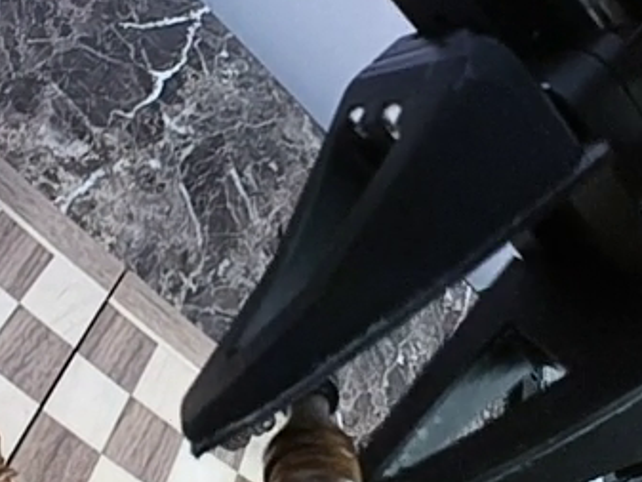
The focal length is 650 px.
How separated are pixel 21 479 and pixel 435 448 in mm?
150

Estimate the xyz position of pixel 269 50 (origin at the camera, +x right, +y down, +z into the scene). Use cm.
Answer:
(-4.9, -18.0, 60.0)

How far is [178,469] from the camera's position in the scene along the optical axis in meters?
0.25

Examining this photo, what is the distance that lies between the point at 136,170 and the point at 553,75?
1.002 feet

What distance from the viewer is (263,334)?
10.0 cm

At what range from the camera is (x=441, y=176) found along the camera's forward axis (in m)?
0.09

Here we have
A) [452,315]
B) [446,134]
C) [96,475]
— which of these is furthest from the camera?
[452,315]

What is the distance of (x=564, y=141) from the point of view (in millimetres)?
82

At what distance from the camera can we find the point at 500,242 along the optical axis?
8.9 centimetres

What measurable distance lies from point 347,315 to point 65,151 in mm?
276

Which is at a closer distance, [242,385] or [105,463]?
[242,385]

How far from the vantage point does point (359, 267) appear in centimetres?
9.1

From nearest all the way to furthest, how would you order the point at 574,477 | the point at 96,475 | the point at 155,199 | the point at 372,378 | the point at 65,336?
the point at 574,477 < the point at 96,475 < the point at 65,336 < the point at 155,199 < the point at 372,378

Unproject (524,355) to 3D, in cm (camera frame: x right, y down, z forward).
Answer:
(4.6, 2.6, 14.3)

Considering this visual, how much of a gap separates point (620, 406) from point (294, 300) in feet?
0.19

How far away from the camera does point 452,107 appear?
8.2 cm

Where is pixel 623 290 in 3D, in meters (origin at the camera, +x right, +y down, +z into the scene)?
(0.059, 0.011, 0.119)

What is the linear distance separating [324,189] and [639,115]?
59 millimetres

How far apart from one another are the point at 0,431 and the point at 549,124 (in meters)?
0.21

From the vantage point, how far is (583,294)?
5.02 inches

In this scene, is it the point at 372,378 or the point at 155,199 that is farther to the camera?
the point at 372,378

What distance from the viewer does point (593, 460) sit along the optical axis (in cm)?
10.4

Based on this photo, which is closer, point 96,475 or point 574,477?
point 574,477
